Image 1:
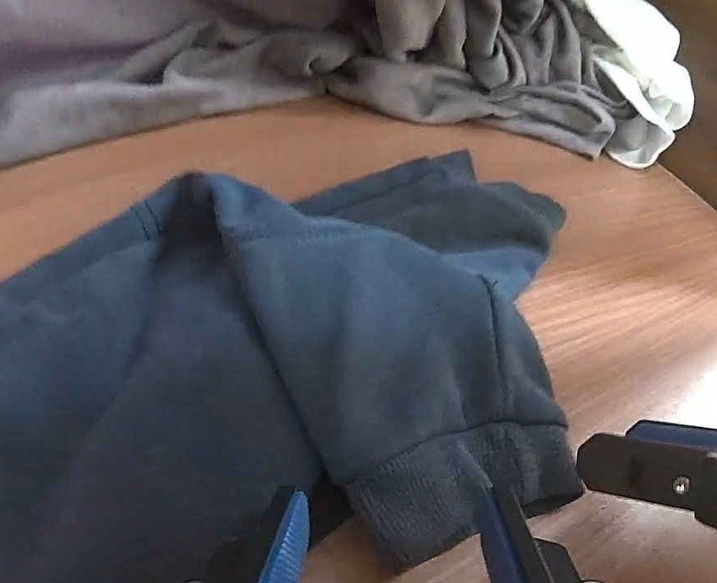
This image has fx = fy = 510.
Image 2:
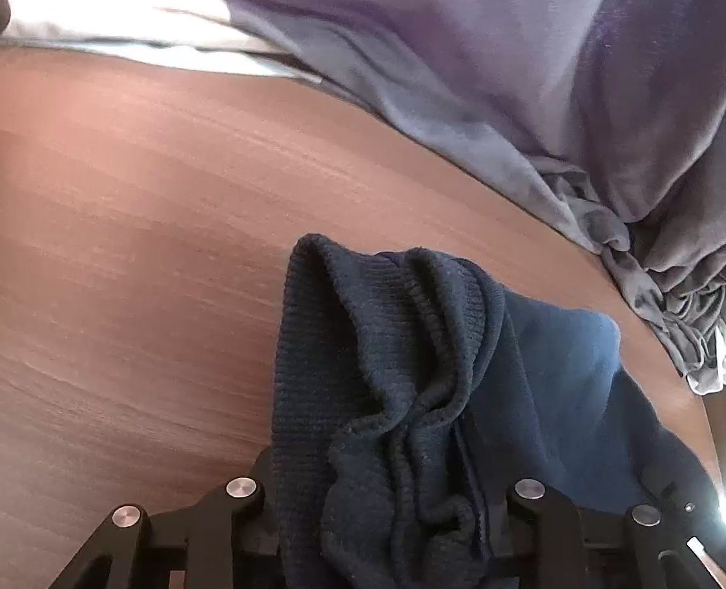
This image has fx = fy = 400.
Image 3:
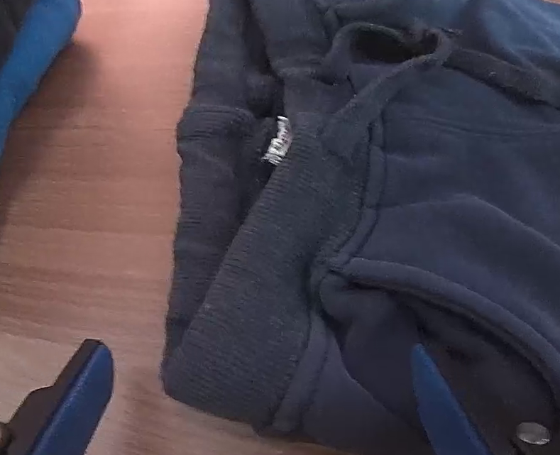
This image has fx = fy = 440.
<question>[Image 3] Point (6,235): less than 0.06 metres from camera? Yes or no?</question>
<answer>no</answer>
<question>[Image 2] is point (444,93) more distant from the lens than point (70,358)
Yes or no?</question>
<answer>yes</answer>
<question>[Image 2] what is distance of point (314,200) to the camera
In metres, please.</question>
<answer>The z-distance from the camera to point (314,200) is 0.213 metres.</answer>
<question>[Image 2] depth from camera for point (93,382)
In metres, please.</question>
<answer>Relative to the camera, point (93,382) sits at a depth of 0.109 metres.</answer>
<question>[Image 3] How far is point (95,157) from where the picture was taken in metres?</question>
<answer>The range from the camera to point (95,157) is 0.165 metres.</answer>
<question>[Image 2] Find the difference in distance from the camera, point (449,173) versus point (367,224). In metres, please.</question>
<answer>The difference in camera distance, point (449,173) minus point (367,224), is 0.094 metres.</answer>
